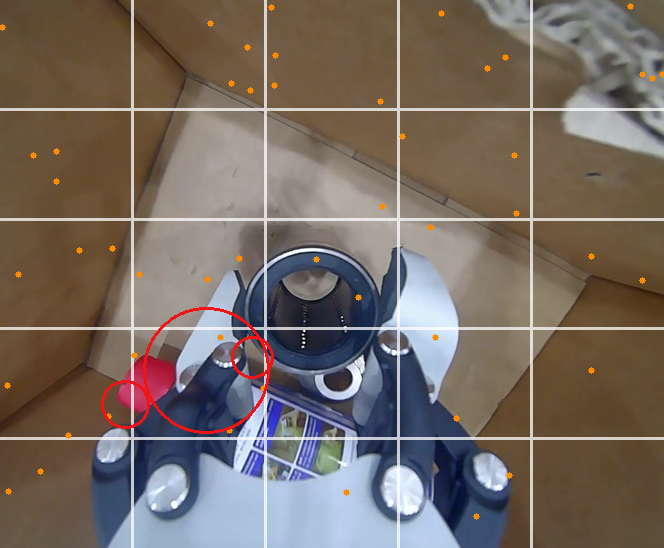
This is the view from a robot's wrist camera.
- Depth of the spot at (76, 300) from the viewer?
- 168 mm
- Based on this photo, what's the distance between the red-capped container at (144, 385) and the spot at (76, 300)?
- 66 mm
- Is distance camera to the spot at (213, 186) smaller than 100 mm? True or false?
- false
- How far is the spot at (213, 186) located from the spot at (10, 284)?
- 114 mm
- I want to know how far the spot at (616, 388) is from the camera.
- 166 mm
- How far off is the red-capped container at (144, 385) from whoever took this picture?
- 168 mm
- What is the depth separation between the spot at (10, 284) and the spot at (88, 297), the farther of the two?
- 63 mm
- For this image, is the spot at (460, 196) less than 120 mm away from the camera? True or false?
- false
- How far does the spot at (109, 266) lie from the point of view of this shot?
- 187 mm
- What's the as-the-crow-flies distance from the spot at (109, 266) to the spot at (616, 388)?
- 305 mm
